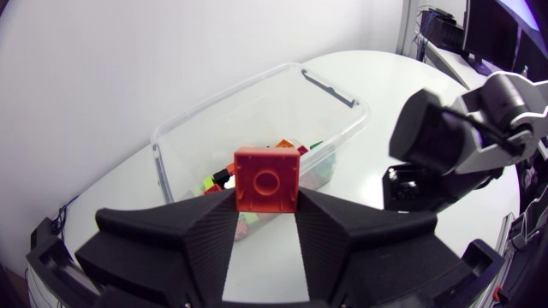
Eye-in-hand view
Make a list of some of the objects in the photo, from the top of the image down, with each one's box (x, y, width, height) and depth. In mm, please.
1. clear plastic container: [152, 63, 217, 140], 382 mm
2. black block: [212, 169, 18, 19], 364 mm
3. green block: [202, 176, 12, 15], 360 mm
4. green block: [243, 212, 16, 12], 266 mm

